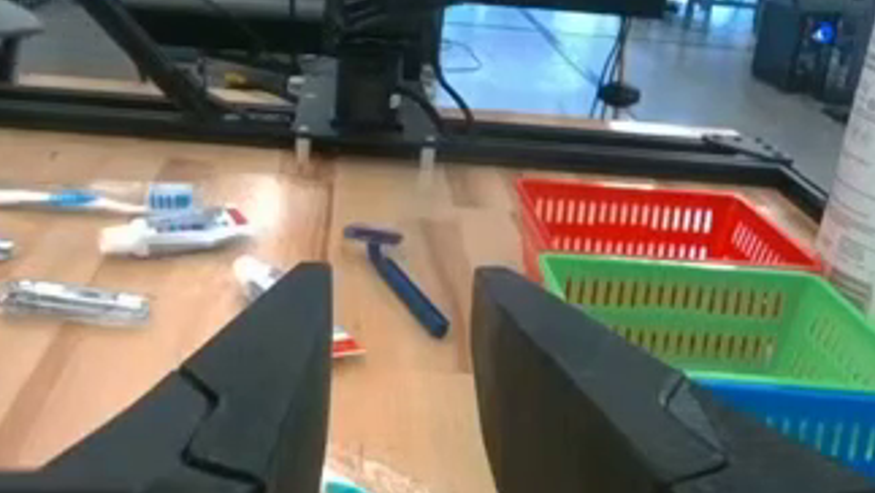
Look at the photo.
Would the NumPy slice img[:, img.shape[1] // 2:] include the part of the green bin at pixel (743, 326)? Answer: yes
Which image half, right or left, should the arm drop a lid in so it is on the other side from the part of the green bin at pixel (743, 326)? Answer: left
